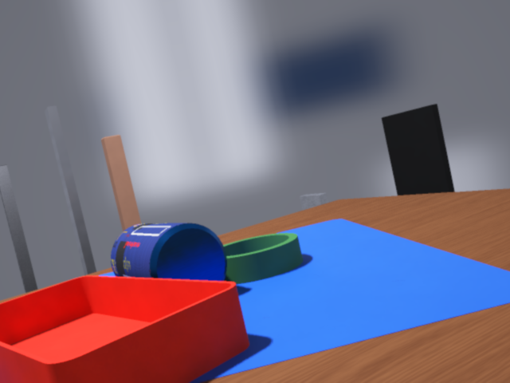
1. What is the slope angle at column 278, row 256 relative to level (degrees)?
90
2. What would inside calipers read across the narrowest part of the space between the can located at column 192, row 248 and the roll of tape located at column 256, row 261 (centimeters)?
0.6
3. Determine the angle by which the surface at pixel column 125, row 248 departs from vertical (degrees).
34
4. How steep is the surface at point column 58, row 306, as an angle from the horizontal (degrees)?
90
